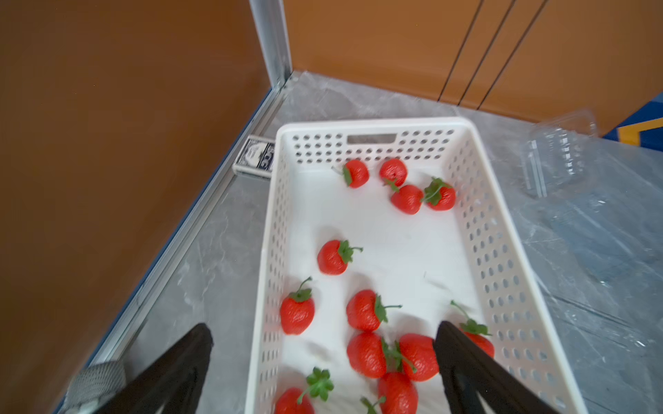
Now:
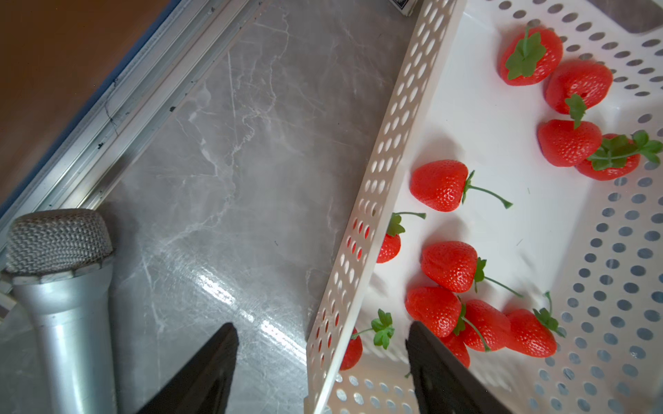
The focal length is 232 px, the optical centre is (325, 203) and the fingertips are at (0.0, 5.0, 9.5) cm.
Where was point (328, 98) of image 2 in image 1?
[254, 240]
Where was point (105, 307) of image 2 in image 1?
out of view
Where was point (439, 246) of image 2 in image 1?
[351, 299]
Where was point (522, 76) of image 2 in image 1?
[351, 183]
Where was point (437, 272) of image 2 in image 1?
[354, 320]
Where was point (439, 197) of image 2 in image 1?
[329, 265]
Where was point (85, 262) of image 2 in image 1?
[105, 392]
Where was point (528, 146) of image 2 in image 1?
[389, 212]
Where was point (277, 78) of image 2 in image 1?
[224, 242]
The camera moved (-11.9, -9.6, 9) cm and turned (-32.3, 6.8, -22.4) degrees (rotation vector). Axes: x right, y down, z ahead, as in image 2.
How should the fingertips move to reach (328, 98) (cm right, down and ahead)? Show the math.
In image 1: (254, 240)
Lens distortion: small
Corrected for the turn = (254, 240) rotated by (32.3, -6.8, 22.4) degrees = (231, 62)
Disparity in x = 231 - 328 = -97 px
Pixels from centre = 231 - 325 = -94 px
Depth = (focal length · move right - pixels from centre · move ahead) / disparity = (232 · (-11.9) - (-94) · 9) / (-97) = (-2760.8 - (-846)) / (-97) = -1914.8 / (-97) = 19.7 cm
Right of the camera ≈ 0.2 cm
Down from the camera ≈ -8.4 cm
Offset = (right, down, depth) - fingertips = (0.2, -8.4, 19.7) - (0.0, 5.0, 9.5) = (0.2, -13.4, 10.2) cm
Would the fingertips close on that exact spot? no
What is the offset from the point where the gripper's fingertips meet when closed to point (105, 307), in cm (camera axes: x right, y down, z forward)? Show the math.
In image 1: out of view, so can't triangulate
Depth ≈ 16.9 cm
Right of the camera ≈ -16.1 cm
Down from the camera ≈ 7.1 cm
Offset = (right, down, depth) - fingertips = (-16.1, 7.1, 16.9) - (0.0, 5.0, 9.5) = (-16.1, 2.1, 7.4) cm
Would the fingertips close on that exact spot? no
